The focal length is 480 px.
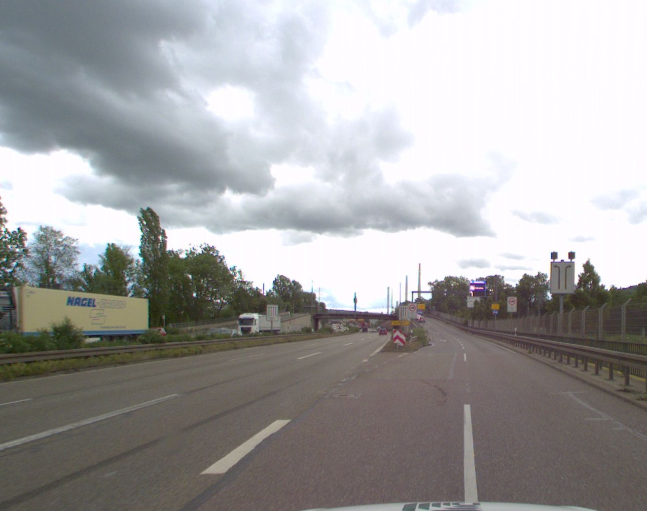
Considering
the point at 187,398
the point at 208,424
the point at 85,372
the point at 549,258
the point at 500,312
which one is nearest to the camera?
the point at 208,424

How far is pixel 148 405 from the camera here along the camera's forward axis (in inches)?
409

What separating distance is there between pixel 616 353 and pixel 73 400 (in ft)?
42.2

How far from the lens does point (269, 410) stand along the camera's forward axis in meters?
8.94

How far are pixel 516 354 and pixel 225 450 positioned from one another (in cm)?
2174

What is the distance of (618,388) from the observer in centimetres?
928

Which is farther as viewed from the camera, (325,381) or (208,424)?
(325,381)

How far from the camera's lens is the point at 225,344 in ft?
116

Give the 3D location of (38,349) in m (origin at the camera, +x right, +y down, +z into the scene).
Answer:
(-9.56, 3.41, 19.20)

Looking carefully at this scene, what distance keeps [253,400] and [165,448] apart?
422 cm

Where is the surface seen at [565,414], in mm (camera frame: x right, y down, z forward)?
(4098, 2614, 7192)

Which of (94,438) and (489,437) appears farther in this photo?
(94,438)

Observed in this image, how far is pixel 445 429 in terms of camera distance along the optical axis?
6.50m

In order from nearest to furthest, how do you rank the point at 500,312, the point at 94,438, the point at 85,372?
the point at 94,438 → the point at 85,372 → the point at 500,312

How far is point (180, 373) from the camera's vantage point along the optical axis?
1803cm

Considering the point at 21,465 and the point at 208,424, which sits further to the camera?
the point at 208,424

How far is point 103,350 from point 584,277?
2395cm

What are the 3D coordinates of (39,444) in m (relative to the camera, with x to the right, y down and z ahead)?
(-3.67, 2.54, 7.20)

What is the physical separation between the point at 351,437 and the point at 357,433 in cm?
25

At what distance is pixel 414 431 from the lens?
21.2 ft

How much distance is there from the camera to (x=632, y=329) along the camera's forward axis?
12.0m

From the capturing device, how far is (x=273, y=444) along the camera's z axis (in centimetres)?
619

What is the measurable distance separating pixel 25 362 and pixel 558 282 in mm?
22583
